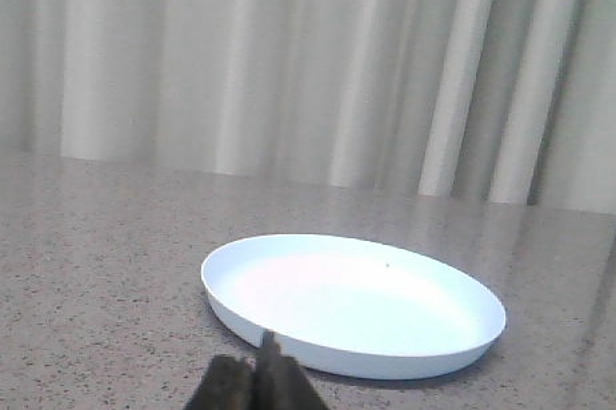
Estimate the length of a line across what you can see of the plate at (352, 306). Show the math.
Real size: about 17.3 cm
Opposite edges: (203, 282), (500, 332)
Size in pixels = sqrt((500 - 203)^2 + (332 - 282)^2) = 301 px
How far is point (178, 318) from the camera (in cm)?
37.8
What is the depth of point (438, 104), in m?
0.729
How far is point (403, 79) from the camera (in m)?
0.733
